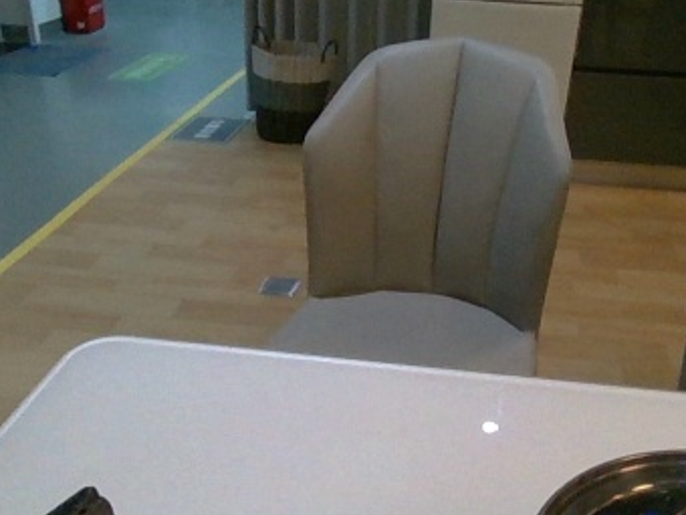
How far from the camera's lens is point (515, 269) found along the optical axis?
4.793 feet

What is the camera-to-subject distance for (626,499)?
1.393 ft

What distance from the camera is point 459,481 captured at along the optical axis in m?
0.65

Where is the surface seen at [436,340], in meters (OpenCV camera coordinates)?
(0.168, 0.150, 1.437)

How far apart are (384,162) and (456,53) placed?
0.762 feet

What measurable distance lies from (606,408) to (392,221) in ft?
2.87

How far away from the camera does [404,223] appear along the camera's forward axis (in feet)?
5.17

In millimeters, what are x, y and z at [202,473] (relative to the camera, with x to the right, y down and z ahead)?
(-115, 178, 651)

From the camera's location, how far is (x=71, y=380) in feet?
2.52

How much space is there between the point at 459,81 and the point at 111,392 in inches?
37.94

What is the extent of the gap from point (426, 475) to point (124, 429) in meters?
0.27

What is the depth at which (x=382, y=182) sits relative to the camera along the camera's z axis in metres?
1.55

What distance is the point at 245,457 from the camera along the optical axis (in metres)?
0.67

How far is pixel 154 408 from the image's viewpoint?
732 mm

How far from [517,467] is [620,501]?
24.5cm

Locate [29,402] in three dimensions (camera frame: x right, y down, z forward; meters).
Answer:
(-0.287, 0.133, 0.734)

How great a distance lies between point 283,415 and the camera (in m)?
0.73
